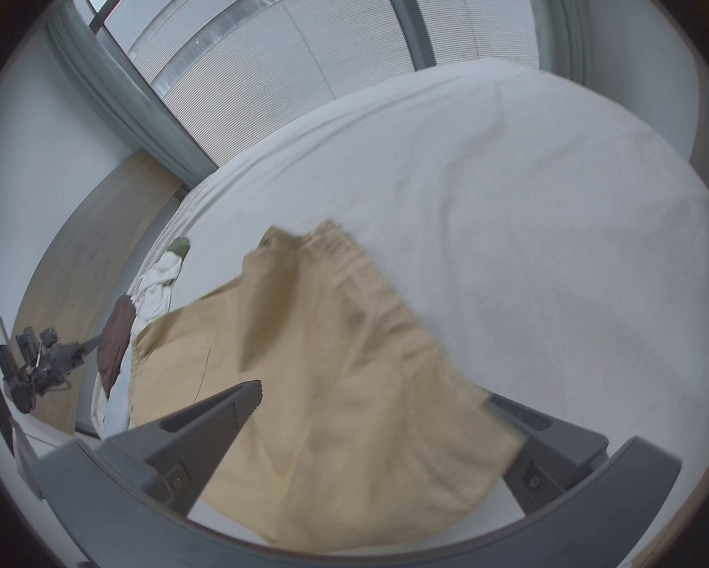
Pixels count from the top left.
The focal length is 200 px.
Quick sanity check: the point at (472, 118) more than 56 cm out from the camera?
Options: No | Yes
No
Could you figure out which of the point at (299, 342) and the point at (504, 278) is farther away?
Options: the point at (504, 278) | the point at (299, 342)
the point at (299, 342)
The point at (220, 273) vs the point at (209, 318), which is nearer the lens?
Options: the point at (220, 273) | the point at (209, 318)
the point at (209, 318)
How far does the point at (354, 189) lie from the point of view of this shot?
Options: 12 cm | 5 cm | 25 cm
25 cm
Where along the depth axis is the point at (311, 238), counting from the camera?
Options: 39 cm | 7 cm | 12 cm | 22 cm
22 cm
